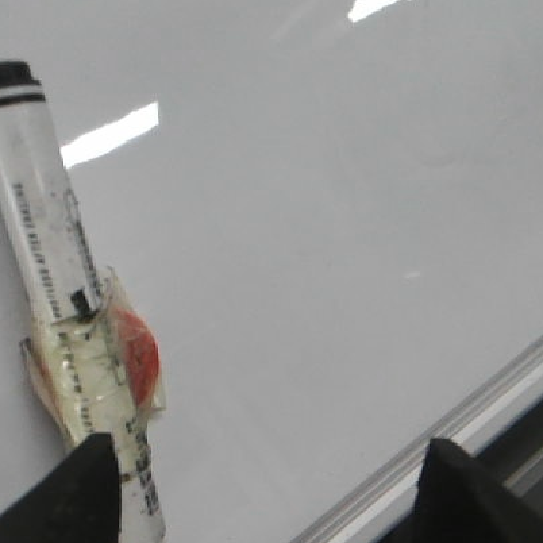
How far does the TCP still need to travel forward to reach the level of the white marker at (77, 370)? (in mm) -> 38mm.
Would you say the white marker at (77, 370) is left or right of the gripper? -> Left.
